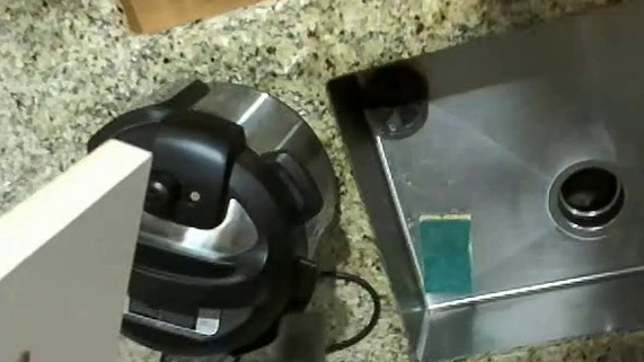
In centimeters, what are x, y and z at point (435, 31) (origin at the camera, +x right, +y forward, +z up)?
(12.2, 88.5, 15.7)

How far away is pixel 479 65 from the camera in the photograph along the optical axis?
1045 millimetres

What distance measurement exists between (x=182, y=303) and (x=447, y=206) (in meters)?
0.48

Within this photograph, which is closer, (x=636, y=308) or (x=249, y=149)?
(x=249, y=149)

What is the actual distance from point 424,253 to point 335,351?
0.624 feet

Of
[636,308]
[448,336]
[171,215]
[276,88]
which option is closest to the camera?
[171,215]

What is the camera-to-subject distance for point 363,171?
3.353 ft

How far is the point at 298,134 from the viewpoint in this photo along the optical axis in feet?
2.88

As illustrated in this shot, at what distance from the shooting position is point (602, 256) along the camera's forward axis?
110.3 cm

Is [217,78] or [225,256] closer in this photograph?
[225,256]

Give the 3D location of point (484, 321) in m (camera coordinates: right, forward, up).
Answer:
(0.223, 1.105, -0.193)

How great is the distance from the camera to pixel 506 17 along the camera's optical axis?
865 millimetres

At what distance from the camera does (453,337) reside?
109.4 centimetres

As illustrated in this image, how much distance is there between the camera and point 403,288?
1.07m

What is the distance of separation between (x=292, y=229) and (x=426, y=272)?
439mm

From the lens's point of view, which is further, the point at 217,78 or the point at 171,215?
the point at 217,78

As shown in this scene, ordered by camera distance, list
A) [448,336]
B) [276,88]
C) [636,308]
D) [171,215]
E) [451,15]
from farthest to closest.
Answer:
[448,336] → [636,308] → [276,88] → [451,15] → [171,215]

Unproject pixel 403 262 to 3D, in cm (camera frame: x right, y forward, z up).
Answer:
(11.0, 110.1, -10.9)

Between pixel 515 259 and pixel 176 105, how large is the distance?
547mm

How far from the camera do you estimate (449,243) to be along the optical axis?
3.712ft

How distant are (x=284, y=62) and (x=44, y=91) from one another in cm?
28.9

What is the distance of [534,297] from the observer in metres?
1.12

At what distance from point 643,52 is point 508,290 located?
0.37 meters
